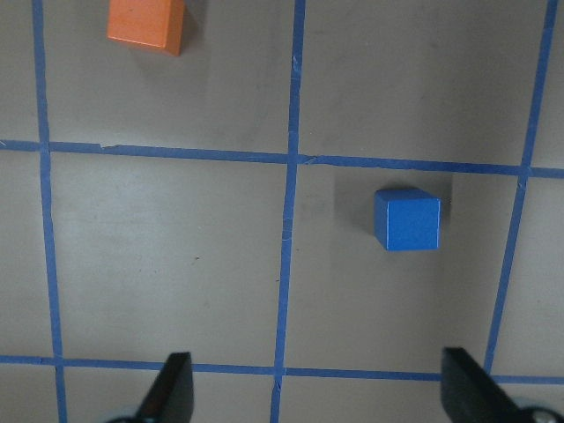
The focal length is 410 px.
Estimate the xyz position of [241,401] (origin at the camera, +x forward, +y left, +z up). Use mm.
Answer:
(466, 53, -221)

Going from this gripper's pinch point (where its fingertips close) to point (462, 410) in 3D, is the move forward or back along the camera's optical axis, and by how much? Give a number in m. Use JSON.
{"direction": "back", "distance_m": 0.032}

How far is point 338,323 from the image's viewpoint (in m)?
0.45

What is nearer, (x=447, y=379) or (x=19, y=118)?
(x=447, y=379)

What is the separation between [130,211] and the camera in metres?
0.42

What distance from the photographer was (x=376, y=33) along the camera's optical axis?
0.39 metres

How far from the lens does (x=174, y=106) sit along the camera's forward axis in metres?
0.40

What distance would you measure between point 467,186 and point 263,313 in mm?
252

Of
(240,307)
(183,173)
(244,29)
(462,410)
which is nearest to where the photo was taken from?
(462,410)

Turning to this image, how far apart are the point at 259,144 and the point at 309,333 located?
0.700ft

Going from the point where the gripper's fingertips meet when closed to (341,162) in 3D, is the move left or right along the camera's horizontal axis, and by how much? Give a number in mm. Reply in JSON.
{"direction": "right", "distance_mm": 44}

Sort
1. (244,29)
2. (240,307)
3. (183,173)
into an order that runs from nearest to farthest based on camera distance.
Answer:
(244,29) → (183,173) → (240,307)

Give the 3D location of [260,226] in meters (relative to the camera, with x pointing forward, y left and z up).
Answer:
(0.422, 0.028, -0.018)

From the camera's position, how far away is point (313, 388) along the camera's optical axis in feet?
1.52

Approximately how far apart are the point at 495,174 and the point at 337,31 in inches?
8.44

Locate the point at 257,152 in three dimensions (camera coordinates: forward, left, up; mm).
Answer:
(406, 30, 56)

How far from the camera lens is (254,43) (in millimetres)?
384

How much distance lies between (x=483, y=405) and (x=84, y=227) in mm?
406

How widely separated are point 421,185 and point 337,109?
4.58 inches

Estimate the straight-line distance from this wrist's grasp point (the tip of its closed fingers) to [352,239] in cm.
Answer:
27.5

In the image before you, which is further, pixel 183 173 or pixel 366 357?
pixel 366 357

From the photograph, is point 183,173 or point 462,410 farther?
point 183,173

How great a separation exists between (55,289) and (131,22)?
286mm

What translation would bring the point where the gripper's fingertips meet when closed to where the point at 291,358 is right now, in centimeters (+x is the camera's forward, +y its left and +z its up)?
(29.6, 0.7, -10.7)

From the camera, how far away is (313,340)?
45.1 centimetres

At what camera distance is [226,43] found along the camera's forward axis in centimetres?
38.4

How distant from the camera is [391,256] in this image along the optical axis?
0.43 metres
